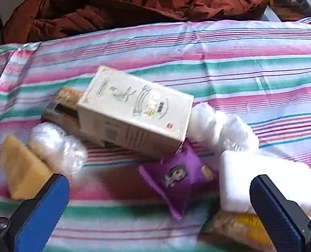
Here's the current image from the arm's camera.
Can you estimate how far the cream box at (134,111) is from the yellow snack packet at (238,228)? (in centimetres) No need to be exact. Roughly 14 cm.
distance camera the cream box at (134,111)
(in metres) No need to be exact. Roughly 0.20 m.
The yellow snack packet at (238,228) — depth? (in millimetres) Roughly 169 mm.
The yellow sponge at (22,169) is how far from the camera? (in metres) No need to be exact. Roughly 0.17 m.
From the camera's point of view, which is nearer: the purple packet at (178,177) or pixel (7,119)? The purple packet at (178,177).
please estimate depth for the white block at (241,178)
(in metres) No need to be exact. Roughly 0.17 m.
